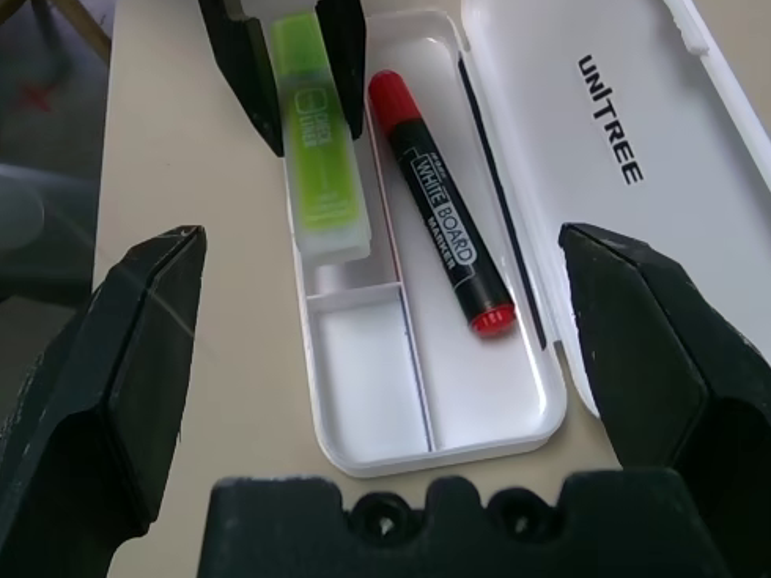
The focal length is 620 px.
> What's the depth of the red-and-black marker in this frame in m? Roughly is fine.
0.22 metres.
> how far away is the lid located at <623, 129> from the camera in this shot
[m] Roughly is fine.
0.21 metres.
